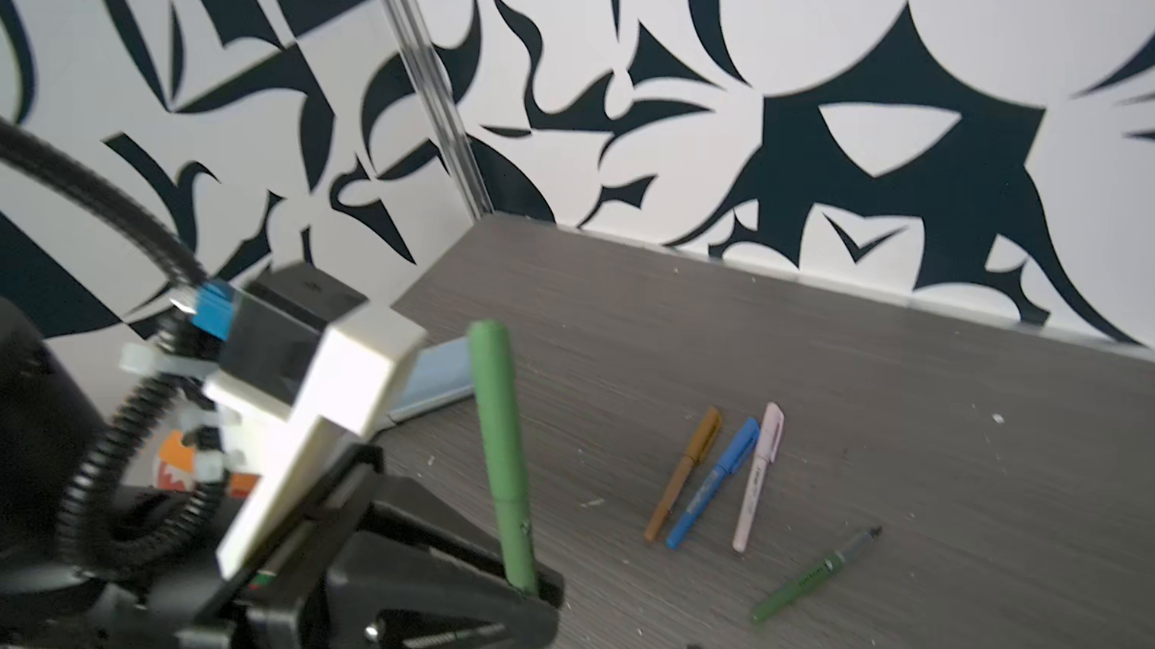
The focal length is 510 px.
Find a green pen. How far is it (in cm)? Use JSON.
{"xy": [839, 558], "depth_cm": 39.0}
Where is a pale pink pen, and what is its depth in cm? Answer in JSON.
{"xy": [773, 424], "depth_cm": 47.3}
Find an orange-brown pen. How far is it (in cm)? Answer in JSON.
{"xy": [706, 431], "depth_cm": 48.4}
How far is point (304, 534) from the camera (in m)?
0.173
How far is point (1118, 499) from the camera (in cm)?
37.9
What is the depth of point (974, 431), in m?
0.436
